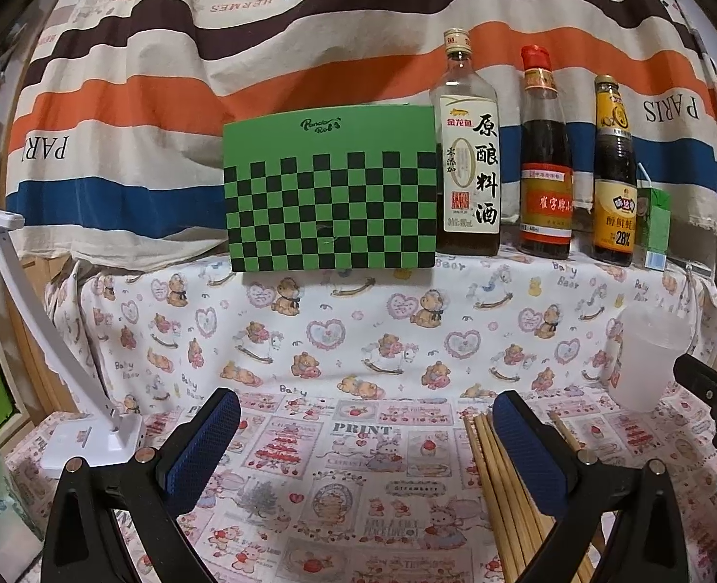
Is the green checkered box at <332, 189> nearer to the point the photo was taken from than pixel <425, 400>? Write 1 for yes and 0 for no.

1

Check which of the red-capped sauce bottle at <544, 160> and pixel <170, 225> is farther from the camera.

pixel <170, 225>

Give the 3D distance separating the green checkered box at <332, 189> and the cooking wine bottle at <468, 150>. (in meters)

about 0.141m

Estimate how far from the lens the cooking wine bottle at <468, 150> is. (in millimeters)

about 252mm

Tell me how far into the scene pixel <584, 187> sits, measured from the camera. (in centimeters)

about 27.5cm

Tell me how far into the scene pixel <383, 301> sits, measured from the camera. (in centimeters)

about 27.0cm

